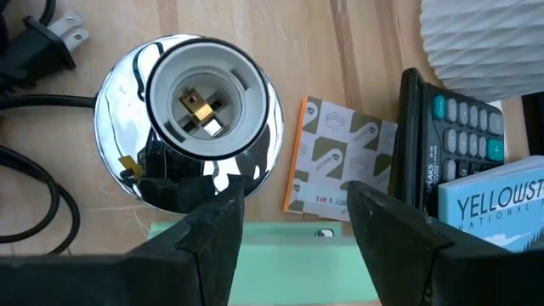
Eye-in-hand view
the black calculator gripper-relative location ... right: 112 mm, up: 3 mm, forward: 86 mm
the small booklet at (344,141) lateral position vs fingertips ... right: 39 mm
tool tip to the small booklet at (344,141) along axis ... 82 mm
